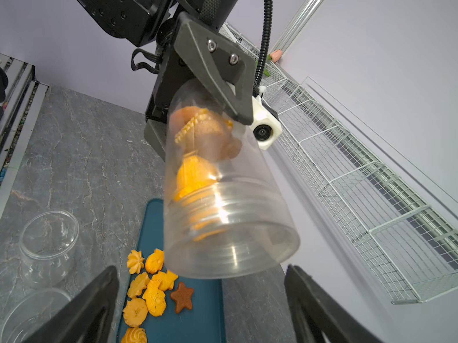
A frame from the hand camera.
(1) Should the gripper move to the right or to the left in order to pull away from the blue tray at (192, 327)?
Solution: Right.
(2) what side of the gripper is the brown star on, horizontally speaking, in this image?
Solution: Left.
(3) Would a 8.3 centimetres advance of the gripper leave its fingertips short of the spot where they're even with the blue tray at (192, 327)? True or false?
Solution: True.
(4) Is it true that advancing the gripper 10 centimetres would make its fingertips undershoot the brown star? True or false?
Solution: True.
